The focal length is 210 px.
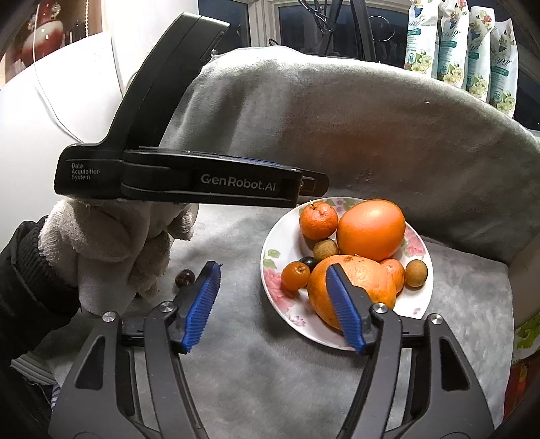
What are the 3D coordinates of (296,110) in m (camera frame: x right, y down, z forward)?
(0.028, -0.113, 0.209)

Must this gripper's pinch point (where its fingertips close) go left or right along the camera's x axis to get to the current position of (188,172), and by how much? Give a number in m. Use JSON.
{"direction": "left", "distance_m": 0.033}

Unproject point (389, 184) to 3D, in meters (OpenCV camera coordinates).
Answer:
(0.143, -0.035, 0.222)

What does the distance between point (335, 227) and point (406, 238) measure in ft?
0.30

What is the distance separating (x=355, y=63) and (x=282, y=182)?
172 millimetres

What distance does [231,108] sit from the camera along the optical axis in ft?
0.84

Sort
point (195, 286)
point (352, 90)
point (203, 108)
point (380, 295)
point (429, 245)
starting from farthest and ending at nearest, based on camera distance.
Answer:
1. point (203, 108)
2. point (429, 245)
3. point (352, 90)
4. point (380, 295)
5. point (195, 286)

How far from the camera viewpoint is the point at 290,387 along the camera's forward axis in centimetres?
12.3

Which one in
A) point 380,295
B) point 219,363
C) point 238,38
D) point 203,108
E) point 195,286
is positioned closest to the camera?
point 195,286

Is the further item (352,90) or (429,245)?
(429,245)

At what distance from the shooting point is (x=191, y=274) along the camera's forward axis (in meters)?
0.20

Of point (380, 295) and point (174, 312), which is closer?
point (174, 312)

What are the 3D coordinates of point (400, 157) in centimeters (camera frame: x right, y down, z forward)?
(14.3, -6.1, 19.2)

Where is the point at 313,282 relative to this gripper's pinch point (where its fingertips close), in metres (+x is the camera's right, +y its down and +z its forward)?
(0.029, 0.014, 0.016)

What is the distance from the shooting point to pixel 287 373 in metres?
0.13

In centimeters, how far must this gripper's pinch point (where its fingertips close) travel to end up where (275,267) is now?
6.5

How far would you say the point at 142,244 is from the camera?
106 mm

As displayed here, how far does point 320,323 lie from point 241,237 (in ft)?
0.47

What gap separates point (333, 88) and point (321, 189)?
0.376 feet

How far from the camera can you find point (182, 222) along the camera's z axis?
0.13 m

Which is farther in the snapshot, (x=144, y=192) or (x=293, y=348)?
(x=293, y=348)

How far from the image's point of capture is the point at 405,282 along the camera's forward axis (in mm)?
169

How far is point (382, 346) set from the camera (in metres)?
0.05

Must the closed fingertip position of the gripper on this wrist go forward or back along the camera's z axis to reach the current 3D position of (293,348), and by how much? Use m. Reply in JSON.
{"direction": "forward", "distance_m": 0.022}

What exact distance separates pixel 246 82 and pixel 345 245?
0.22 metres

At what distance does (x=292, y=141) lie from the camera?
0.24m

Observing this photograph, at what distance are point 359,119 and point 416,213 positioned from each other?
13.8 centimetres
